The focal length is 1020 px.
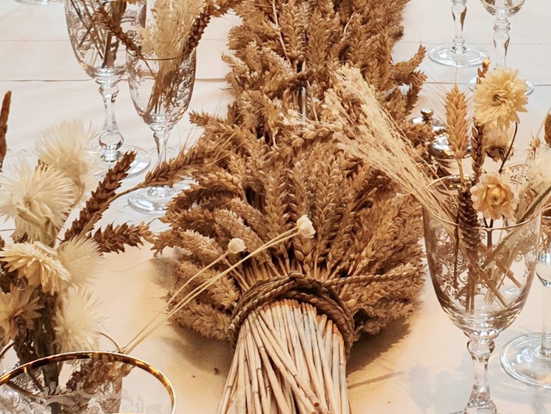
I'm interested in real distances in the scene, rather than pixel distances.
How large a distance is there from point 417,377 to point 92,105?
0.78 meters

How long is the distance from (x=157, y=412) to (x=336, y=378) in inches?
9.4

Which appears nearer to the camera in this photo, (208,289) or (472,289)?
(472,289)

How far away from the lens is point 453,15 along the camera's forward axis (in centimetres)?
181

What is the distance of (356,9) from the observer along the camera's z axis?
1.60 m

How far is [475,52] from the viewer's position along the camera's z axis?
5.74 feet

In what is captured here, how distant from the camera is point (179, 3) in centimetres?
118

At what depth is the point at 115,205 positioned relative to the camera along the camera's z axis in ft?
4.36

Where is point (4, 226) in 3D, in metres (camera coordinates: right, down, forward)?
(-0.31, 0.02, 1.19)

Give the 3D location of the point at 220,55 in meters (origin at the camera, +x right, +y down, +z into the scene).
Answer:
(-0.09, -0.25, 1.72)

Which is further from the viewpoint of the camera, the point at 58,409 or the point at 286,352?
the point at 286,352

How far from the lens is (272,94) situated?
4.42ft

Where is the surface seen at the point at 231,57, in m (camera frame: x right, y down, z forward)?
(-0.07, -0.22, 1.52)

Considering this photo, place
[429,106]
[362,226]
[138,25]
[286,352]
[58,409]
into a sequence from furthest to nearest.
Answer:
[429,106]
[138,25]
[362,226]
[286,352]
[58,409]

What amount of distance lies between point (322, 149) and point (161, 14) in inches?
9.5

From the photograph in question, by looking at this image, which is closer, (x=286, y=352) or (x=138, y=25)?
(x=286, y=352)

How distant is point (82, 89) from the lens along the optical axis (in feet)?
5.37

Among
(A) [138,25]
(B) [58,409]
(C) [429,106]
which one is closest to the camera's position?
(B) [58,409]

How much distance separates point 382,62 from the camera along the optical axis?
54.7 inches

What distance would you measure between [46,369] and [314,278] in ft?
1.14

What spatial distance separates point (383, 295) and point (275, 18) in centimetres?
67

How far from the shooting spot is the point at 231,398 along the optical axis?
873 millimetres

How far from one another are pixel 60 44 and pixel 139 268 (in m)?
0.72
